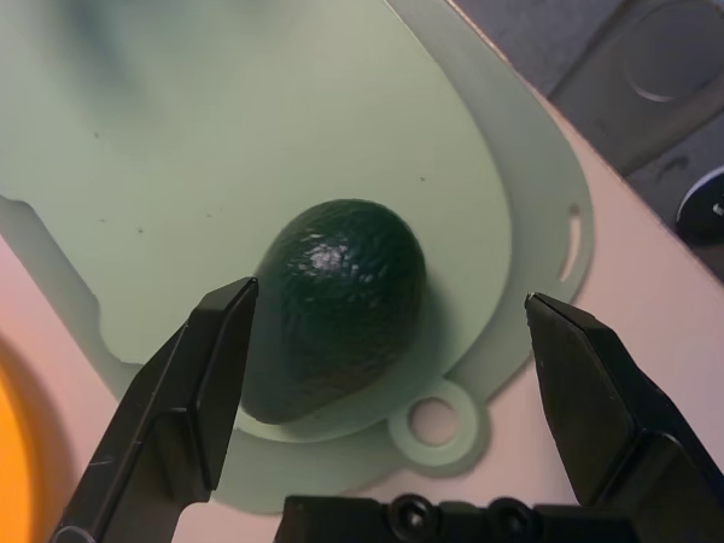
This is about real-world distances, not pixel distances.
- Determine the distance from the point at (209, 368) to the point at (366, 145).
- 13.2 centimetres
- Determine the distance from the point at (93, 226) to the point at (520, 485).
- 22.0 centimetres
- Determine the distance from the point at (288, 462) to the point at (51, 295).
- 14.4 centimetres
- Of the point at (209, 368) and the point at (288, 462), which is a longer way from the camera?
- the point at (288, 462)
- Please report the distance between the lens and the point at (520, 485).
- 18.1 centimetres
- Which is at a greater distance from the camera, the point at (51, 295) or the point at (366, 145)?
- the point at (51, 295)
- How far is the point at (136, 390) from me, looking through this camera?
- 8.2 centimetres
